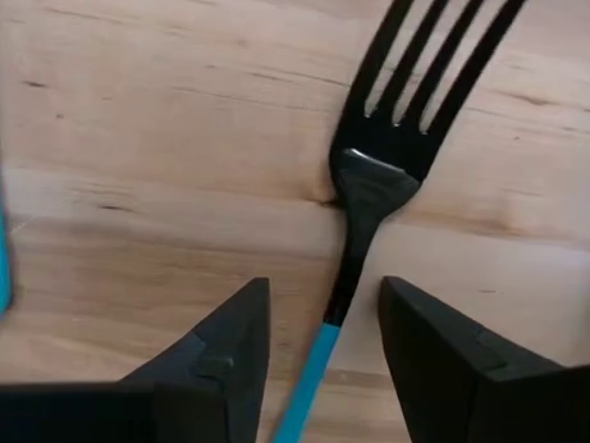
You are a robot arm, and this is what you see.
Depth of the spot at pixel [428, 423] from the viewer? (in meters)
About 0.076 meters.
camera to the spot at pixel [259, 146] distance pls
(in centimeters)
About 10.1 centimeters.
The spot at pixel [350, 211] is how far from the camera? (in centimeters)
About 10.5 centimeters.
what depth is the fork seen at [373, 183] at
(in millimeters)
About 104 millimeters.
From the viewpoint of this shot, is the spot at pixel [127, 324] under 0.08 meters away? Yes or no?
No.
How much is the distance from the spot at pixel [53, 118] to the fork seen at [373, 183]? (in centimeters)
About 7.9 centimeters.
